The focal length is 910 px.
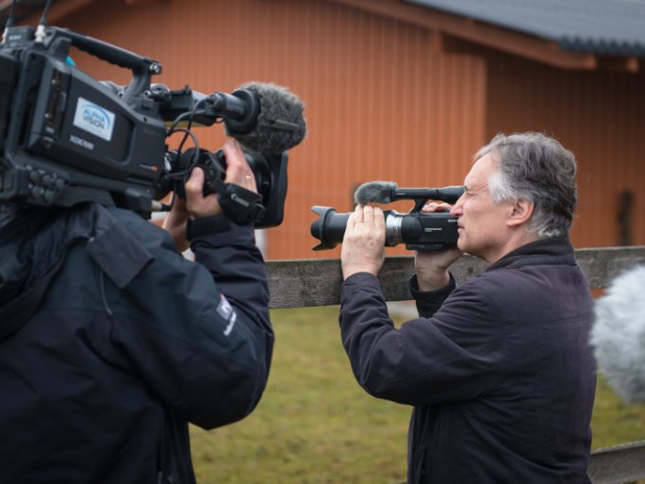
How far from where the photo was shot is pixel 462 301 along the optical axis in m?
2.17

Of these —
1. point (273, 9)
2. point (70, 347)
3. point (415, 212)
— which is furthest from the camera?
point (273, 9)

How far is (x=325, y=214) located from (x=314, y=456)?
3012 millimetres

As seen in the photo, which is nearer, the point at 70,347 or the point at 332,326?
the point at 70,347

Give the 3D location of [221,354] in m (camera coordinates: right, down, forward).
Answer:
(-0.19, 0.21, 1.73)

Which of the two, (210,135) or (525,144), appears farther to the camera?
(210,135)

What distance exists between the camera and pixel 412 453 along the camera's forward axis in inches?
93.2

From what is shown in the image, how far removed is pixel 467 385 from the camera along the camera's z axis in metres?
2.14

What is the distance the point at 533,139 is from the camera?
2319 millimetres

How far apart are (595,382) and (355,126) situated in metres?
8.33

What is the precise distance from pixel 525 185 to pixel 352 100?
8.41 meters

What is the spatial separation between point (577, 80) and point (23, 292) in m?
8.93

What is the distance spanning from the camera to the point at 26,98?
160cm

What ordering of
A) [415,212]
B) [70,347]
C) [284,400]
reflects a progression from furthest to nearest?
1. [284,400]
2. [415,212]
3. [70,347]

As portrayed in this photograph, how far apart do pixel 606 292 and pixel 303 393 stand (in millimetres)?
4215

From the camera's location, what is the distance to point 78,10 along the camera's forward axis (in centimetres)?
1321

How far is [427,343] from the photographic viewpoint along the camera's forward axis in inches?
84.2

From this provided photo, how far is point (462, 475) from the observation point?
7.18 feet

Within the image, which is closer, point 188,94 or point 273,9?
point 188,94

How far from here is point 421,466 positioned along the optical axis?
2.27 m

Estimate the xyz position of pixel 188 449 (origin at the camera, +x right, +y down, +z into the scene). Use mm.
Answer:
(-286, 441, 1938)

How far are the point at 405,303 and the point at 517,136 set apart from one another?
25.4 ft

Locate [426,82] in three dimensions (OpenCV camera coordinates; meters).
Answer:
(1.11, -1.70, 9.72)
